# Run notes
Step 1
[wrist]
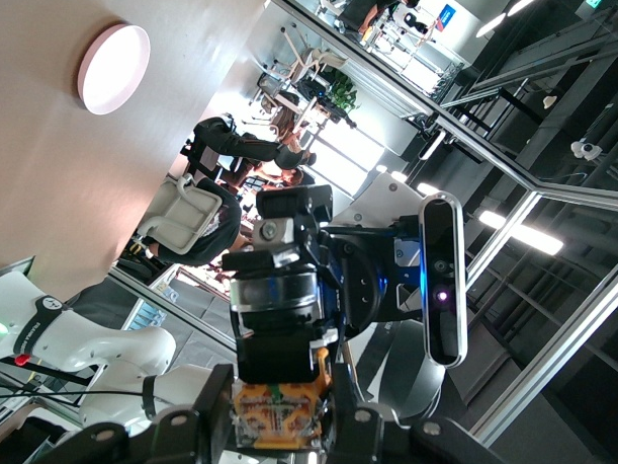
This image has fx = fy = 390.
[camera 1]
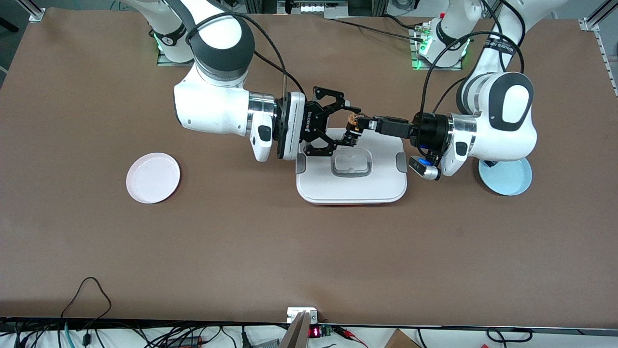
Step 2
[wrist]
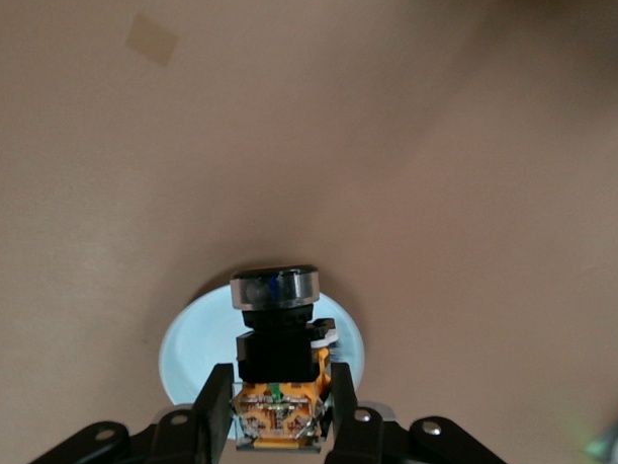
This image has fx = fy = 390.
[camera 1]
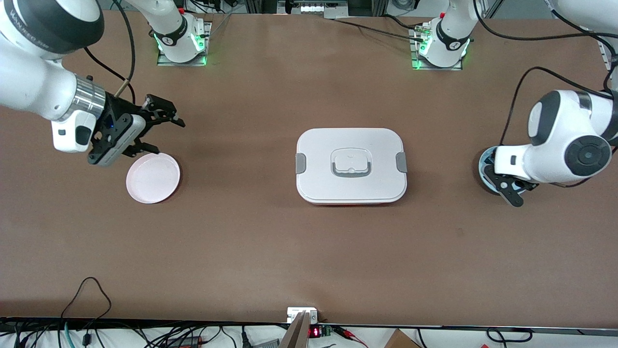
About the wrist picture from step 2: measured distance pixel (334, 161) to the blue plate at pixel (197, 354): 22.0 cm
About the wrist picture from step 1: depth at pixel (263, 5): 126.3 cm
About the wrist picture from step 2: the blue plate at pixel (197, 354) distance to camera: 37.0 cm
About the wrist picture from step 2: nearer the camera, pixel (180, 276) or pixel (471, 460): pixel (471, 460)
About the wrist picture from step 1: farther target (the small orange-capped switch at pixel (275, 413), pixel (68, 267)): pixel (68, 267)
